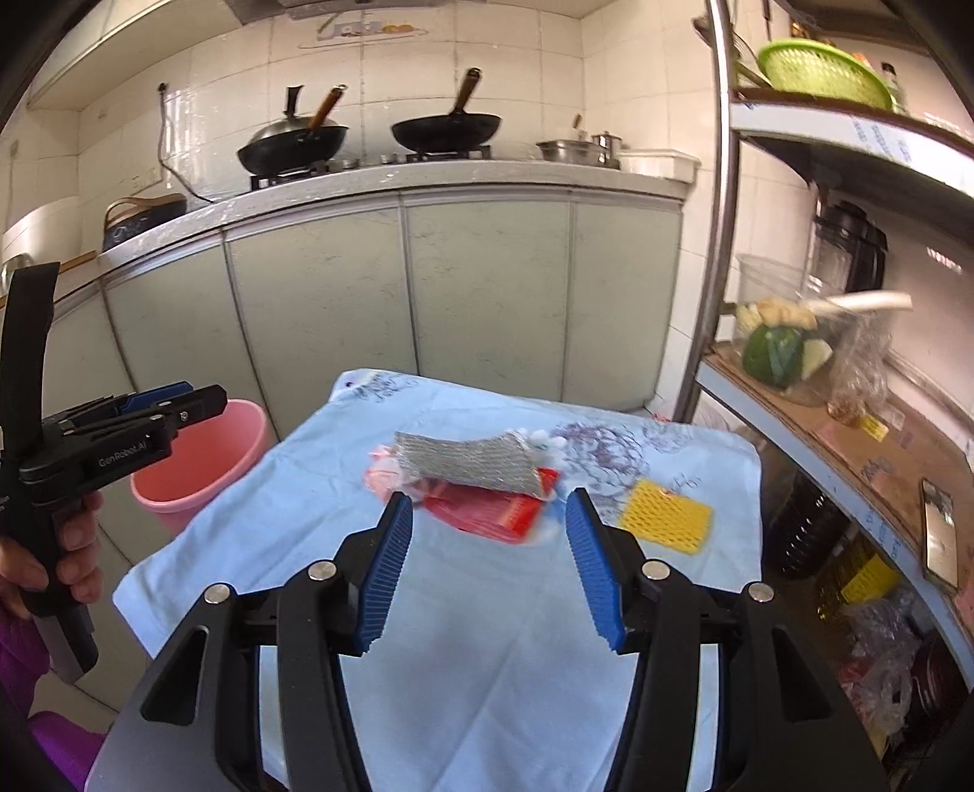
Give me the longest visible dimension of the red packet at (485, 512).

95 mm

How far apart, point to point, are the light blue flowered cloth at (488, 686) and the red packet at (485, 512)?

146 mm

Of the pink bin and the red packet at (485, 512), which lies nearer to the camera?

the red packet

